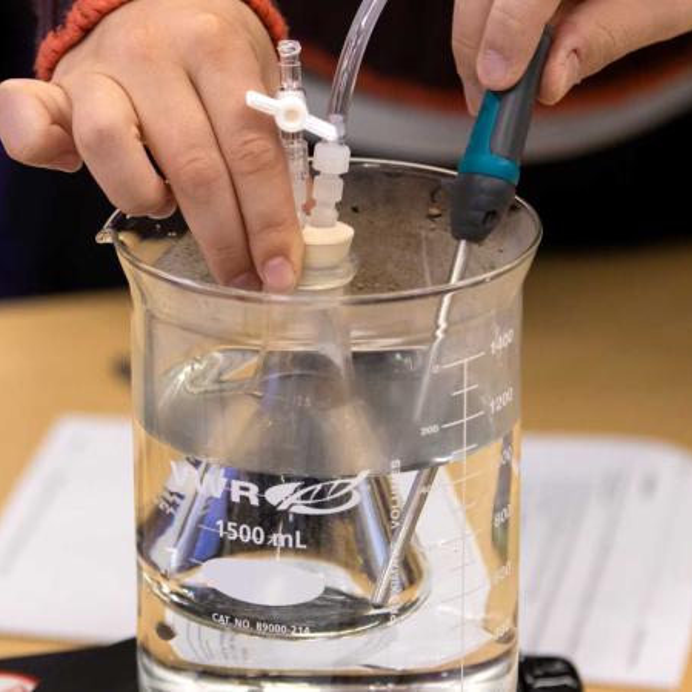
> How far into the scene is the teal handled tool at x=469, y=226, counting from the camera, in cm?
71.6 cm.
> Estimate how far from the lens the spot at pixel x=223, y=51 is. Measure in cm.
75.8 cm.
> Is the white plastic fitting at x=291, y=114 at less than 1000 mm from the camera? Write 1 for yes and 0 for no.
1
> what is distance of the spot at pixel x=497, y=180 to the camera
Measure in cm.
70.9 cm.
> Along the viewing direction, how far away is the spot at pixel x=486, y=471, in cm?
73.4 cm.
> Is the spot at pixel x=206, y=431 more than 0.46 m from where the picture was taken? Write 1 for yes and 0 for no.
1
